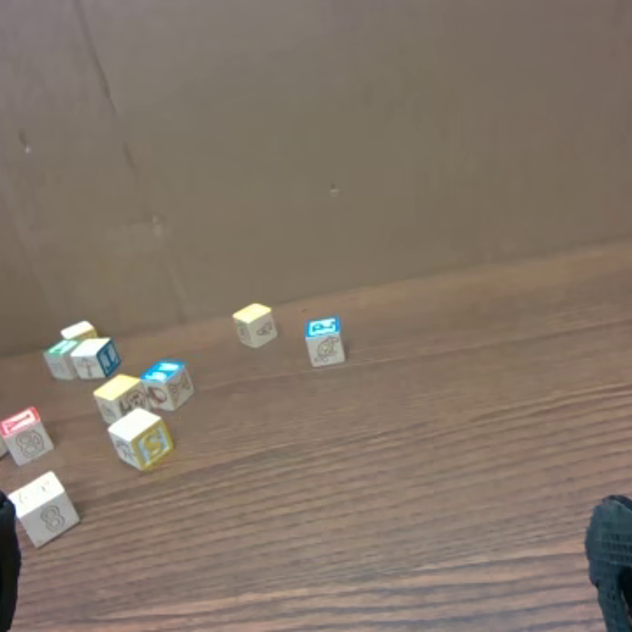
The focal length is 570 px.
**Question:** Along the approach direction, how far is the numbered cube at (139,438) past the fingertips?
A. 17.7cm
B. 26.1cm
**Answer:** B

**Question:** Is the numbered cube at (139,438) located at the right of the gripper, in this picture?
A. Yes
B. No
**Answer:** B

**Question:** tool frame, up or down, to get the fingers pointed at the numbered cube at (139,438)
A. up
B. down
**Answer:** B

